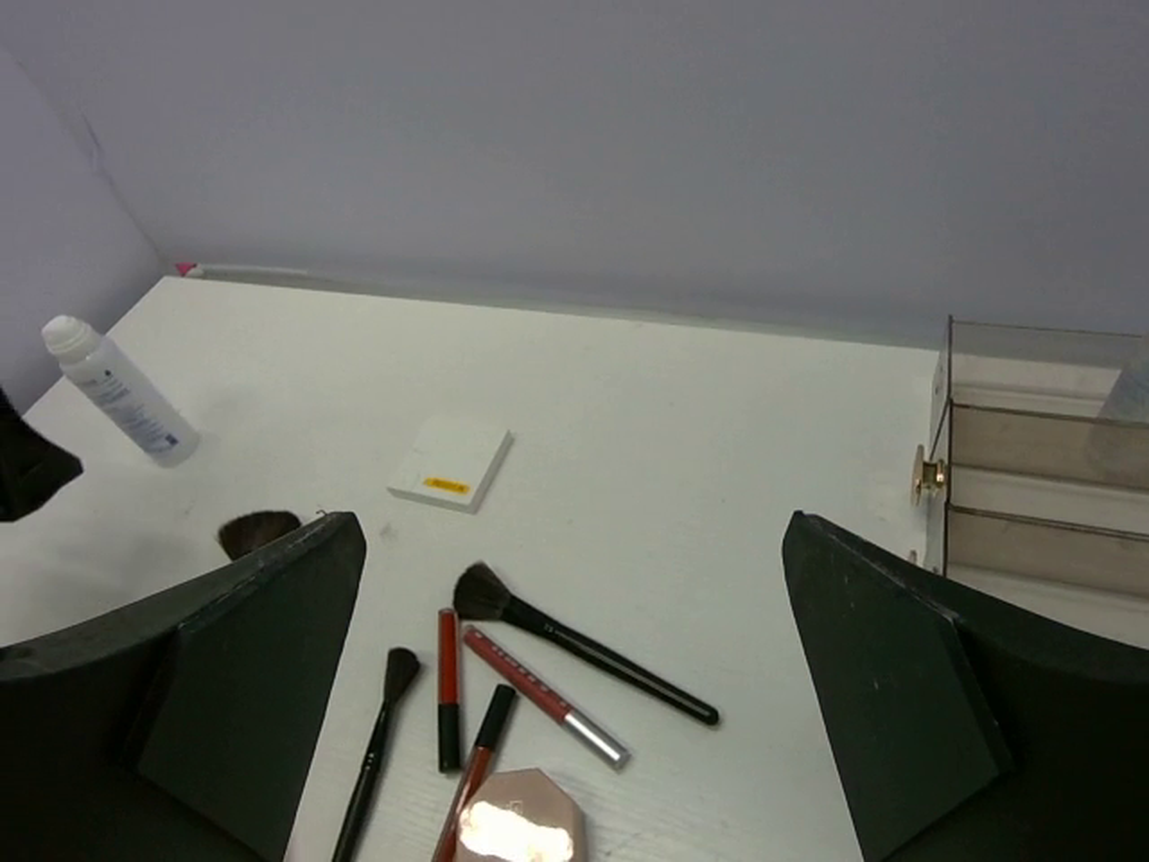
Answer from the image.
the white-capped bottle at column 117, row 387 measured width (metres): 0.045
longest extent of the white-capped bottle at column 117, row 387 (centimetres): 15.7
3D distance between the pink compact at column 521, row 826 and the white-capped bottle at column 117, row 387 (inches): 18.2
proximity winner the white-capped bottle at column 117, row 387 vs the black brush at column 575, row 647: black brush
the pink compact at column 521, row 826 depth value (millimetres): 362
